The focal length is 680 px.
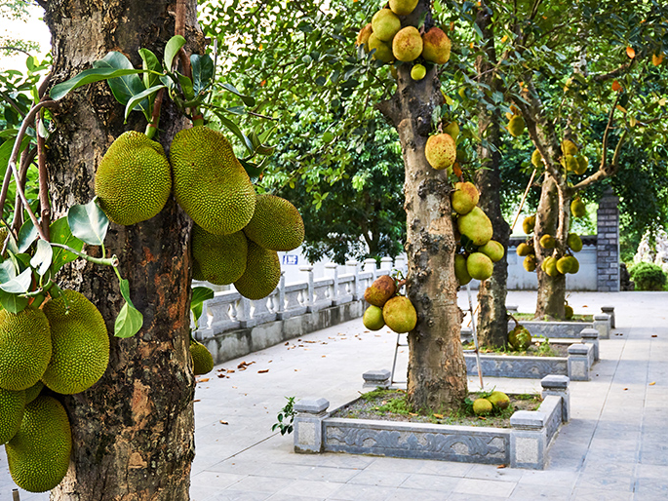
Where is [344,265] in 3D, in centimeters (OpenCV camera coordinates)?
(26, 36, 1638)

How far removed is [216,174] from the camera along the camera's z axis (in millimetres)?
1042

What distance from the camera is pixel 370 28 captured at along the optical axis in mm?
5107

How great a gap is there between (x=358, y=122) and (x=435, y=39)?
2.09 meters

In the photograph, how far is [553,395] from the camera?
5.92m

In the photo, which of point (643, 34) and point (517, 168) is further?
point (517, 168)

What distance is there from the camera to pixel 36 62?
2.46 meters

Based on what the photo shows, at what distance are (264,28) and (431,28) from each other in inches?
70.9

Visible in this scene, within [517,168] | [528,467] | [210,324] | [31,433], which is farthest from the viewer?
[517,168]

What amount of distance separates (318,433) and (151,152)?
4552 mm

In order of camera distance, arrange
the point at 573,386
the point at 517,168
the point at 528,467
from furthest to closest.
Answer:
the point at 517,168, the point at 573,386, the point at 528,467

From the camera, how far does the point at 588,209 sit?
100 feet

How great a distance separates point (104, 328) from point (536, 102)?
27.2 ft

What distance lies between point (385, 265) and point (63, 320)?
48.2ft

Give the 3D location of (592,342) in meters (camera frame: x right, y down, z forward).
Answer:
(3.31, 1.18, 8.75)

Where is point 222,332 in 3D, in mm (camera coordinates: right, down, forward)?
(-1570, 1164, 9562)

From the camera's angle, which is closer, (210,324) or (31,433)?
(31,433)

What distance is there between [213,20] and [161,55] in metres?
4.67

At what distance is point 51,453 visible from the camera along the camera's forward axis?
3.26 feet

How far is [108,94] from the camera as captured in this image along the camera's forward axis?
1.07 m

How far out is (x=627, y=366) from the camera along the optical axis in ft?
27.7

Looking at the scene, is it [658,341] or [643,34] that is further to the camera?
[658,341]

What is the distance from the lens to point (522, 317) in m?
10.8
